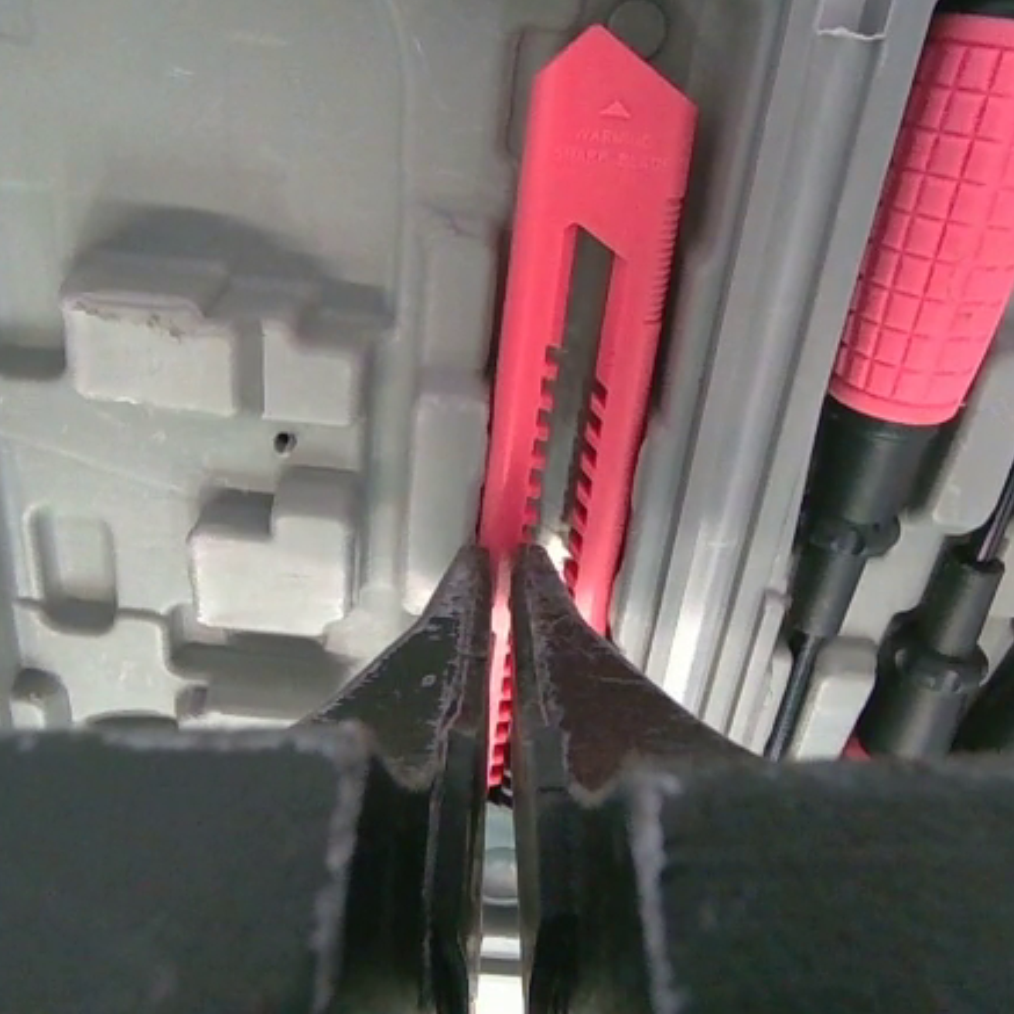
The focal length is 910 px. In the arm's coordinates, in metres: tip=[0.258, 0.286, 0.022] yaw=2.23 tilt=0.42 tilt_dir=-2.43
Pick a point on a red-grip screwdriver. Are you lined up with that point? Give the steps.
Red-grip screwdriver: pixel (991, 105)
Going straight down, the gripper lands at: (499, 545)
Gap right in the image: about 0.060 m
Gap up in the image: about 0.072 m
Image right, in the arm's axes = (cos(yaw), sin(yaw)) = (cos(2.23), sin(2.23)) = (-0.612, 0.790)
Image up, in the arm's axes = (-sin(yaw), cos(yaw)) = (-0.790, -0.612)
Move = gap right * image right + gap up * image up = 0.060 * (-0.612, 0.790) + 0.072 * (-0.790, -0.612) = (-0.094, 0.003) m
Goal = tip + move = (0.258, 0.286) + (-0.094, 0.003) = (0.164, 0.289) m
Distance to move = sqrt((-0.094)^2 + 0.003^2) = 0.094 m
Lined up (within 0.02 m)? 0.094 >= 0.02, so no
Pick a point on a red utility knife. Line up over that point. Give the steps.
Red utility knife: pixel (609, 133)
Going straight down, the gripper lands at: (499, 545)
Gap right in the image: about 0.014 m
Gap up in the image: about 0.067 m
Image right, in the arm's axes = (cos(yaw), sin(yaw)) = (cos(2.23), sin(2.23)) = (-0.612, 0.790)
Image up, in the arm's axes = (-sin(yaw), cos(yaw)) = (-0.790, -0.612)
Move = gap right * image right + gap up * image up = 0.014 * (-0.612, 0.790) + 0.067 * (-0.790, -0.612) = (-0.061, -0.030) m
Goal = tip + move = (0.258, 0.286) + (-0.061, -0.030) = (0.197, 0.256) m
Distance to move = sqrt((-0.061)^2 + (-0.030)^2) = 0.068 m
Lined up already (within 0.02 m)? 0.068 >= 0.02, so no
